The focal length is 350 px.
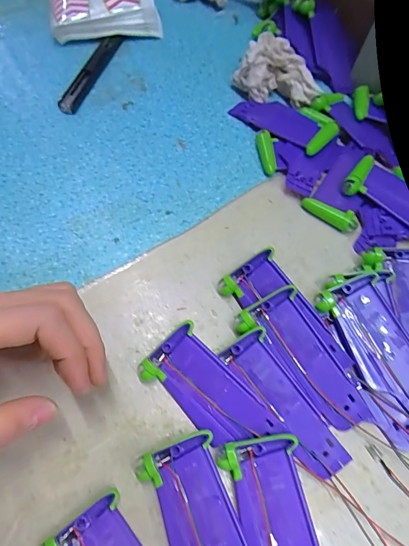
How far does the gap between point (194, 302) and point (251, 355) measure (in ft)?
0.17

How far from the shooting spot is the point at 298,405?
0.21 meters

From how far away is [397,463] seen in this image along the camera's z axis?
0.20 metres

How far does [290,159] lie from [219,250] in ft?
0.32

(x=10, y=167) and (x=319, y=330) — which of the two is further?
(x=10, y=167)

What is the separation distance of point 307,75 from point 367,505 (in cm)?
32.9

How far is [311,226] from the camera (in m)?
0.28

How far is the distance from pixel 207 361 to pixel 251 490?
71 mm

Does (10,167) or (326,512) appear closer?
(326,512)

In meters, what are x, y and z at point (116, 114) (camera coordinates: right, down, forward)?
(-0.077, -0.139, 0.309)

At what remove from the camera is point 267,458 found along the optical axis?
193 mm

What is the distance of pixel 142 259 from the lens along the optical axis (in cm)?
25.2

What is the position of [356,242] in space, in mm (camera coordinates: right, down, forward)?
(116, -23, 267)

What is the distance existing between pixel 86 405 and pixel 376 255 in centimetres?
21.4

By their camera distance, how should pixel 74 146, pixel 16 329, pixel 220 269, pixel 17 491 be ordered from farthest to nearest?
pixel 74 146 > pixel 220 269 > pixel 17 491 > pixel 16 329

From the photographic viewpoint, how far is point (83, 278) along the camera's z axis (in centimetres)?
24.3

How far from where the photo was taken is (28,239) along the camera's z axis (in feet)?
0.82

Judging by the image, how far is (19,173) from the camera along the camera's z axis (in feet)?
0.90

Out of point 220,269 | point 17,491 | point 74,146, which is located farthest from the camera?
point 74,146

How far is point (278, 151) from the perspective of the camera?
0.953ft

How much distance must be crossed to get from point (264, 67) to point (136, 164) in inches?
5.56

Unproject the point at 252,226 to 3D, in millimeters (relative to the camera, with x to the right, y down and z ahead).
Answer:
(37, -36, 270)

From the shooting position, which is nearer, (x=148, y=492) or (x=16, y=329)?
(x=16, y=329)
